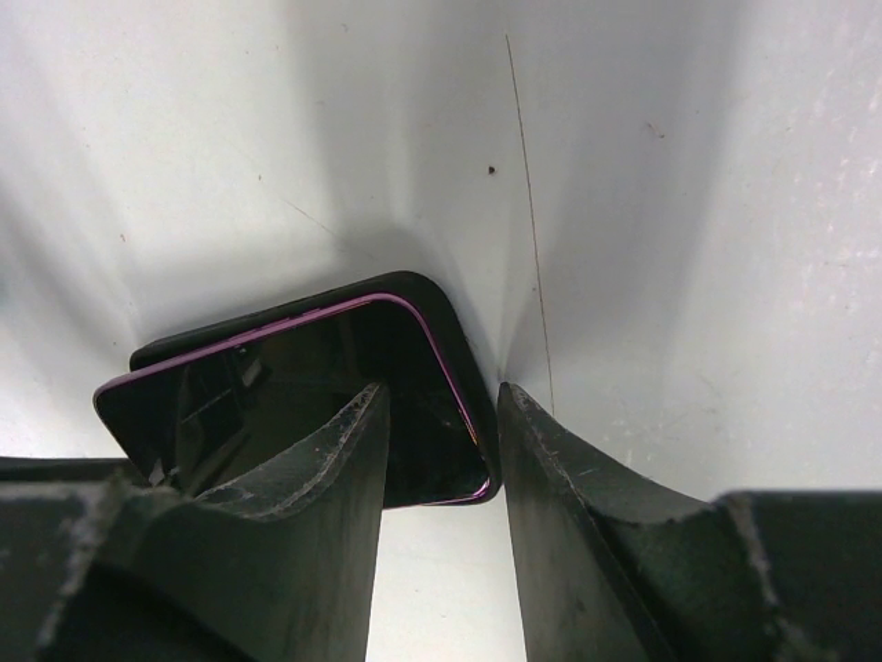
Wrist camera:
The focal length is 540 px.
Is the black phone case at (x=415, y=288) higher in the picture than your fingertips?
yes

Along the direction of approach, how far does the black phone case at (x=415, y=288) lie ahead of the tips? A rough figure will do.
about 2 cm

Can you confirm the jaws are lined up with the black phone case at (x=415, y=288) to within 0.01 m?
no

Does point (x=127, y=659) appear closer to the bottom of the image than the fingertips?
yes

